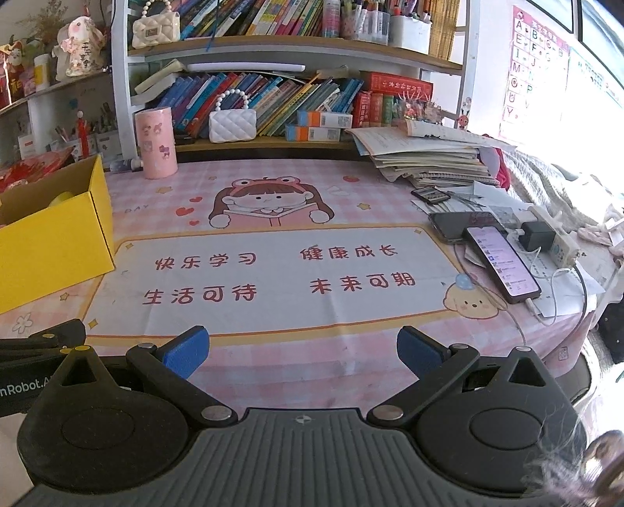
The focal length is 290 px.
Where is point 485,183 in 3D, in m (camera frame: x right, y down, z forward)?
(0.439, -0.181, 0.579)

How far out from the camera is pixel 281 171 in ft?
2.08

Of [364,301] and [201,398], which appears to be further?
[364,301]

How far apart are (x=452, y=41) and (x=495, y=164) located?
409mm

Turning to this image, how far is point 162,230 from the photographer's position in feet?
1.37

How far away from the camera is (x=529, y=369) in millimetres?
65

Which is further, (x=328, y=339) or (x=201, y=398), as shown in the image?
(x=328, y=339)

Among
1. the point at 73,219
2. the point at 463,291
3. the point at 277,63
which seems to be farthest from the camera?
the point at 277,63

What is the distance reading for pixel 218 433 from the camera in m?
0.05

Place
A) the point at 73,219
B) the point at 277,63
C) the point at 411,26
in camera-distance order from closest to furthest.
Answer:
the point at 73,219, the point at 411,26, the point at 277,63

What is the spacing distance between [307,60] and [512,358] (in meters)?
0.89

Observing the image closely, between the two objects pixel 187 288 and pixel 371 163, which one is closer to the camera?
pixel 187 288

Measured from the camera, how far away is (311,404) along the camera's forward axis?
218mm

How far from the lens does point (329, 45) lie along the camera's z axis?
0.59 meters

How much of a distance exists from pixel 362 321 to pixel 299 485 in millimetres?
266

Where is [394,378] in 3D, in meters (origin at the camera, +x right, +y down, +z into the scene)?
(0.084, 0.108, 0.239)

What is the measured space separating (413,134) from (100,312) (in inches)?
25.28

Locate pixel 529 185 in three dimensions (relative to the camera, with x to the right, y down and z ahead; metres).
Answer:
(0.882, -0.285, 0.845)

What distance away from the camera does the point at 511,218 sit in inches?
18.52

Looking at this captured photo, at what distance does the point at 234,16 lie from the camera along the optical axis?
538 mm

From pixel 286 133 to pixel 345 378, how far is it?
2.134ft

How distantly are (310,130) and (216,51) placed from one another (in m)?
0.36

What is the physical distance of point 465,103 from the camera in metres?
0.64
